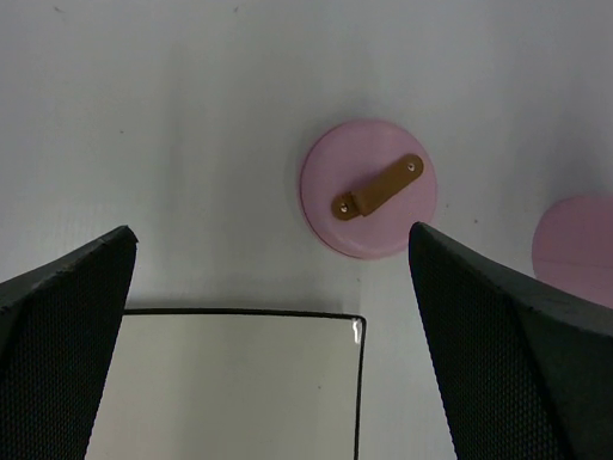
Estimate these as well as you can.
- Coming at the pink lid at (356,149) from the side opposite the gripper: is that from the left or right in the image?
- Right.
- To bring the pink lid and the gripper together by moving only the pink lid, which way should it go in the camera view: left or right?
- Left.
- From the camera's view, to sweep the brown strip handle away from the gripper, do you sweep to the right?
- Yes.
